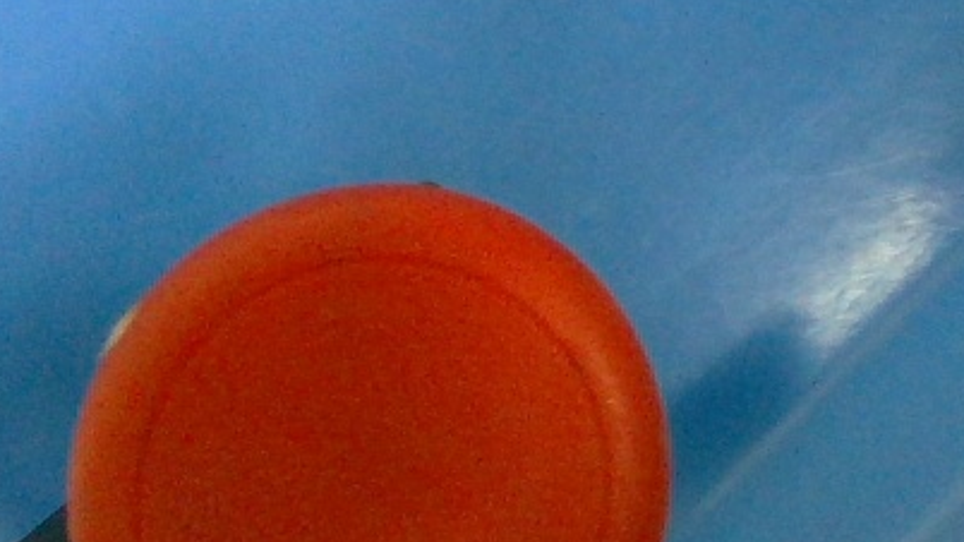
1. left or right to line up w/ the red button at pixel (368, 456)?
left
